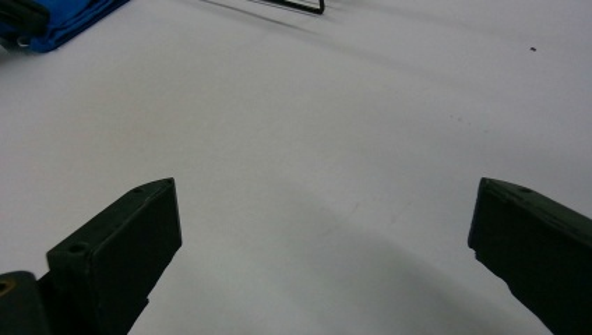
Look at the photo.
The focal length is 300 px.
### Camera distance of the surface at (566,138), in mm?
153 mm.

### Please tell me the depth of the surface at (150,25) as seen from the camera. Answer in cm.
32.4 cm.

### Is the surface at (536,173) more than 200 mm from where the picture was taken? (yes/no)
No.

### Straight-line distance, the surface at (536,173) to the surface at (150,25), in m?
0.361 m.

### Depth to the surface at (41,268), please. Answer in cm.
16.8 cm.

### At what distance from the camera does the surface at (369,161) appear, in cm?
16.8 cm.

